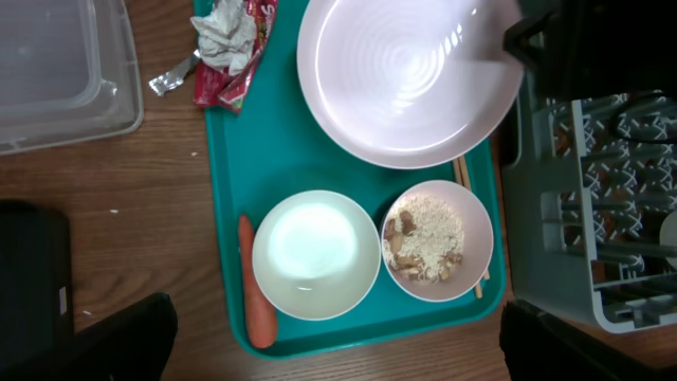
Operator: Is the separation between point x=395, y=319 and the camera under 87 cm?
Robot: Yes
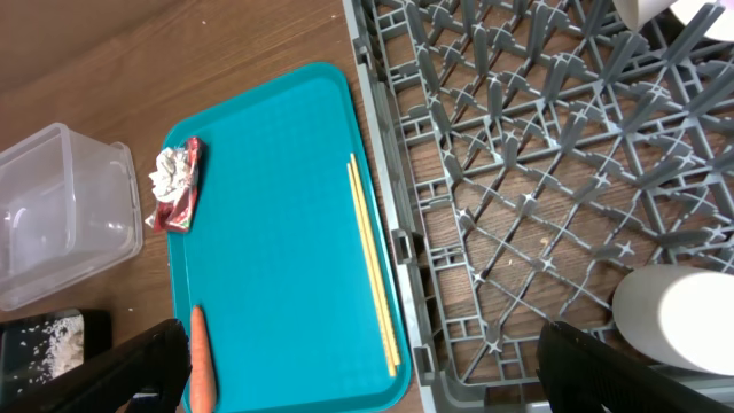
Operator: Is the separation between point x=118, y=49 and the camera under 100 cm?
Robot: Yes
